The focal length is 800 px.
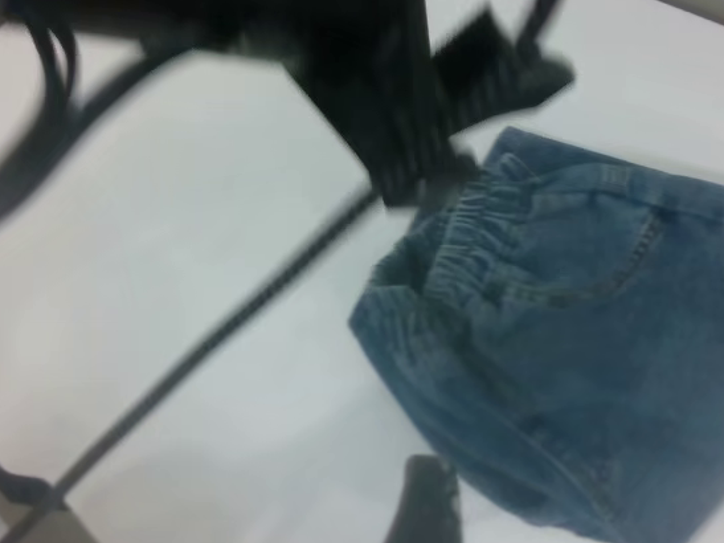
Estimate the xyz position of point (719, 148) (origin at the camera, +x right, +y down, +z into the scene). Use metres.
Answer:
(0.231, -0.079, 0.528)

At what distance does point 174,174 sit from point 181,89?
87 millimetres

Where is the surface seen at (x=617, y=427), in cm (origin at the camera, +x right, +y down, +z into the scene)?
(14.5, 8.8, 45.6)

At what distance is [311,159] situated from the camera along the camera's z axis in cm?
66.3

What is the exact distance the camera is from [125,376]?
66.8 cm

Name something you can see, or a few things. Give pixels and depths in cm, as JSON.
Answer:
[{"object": "pants", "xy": [610, 354], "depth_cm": 47.2}, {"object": "waistband", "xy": [478, 228], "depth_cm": 53.4}]

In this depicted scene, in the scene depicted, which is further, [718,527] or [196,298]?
[196,298]

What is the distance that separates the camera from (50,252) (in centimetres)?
75.3

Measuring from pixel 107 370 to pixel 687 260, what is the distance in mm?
461

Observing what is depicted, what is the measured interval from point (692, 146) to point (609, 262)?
0.360 ft

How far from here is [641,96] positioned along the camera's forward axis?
56.4 cm

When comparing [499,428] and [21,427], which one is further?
[21,427]

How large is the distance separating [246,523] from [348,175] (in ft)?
0.91

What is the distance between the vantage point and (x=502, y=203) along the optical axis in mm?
534

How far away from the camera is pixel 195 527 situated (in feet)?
1.95

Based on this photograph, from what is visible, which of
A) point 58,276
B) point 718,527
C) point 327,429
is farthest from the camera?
point 58,276

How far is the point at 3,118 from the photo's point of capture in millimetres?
852

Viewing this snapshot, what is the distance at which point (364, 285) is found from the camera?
1.963 ft
